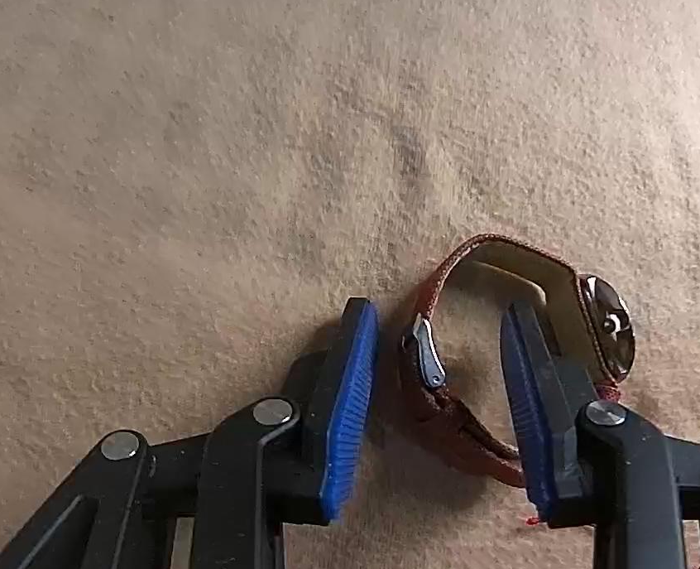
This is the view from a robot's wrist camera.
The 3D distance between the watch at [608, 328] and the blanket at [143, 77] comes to 15.0 cm.
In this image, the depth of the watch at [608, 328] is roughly 12.0 cm.
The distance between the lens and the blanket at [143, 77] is 13.6 cm.
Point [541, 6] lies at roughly 16.6 cm from the camera.
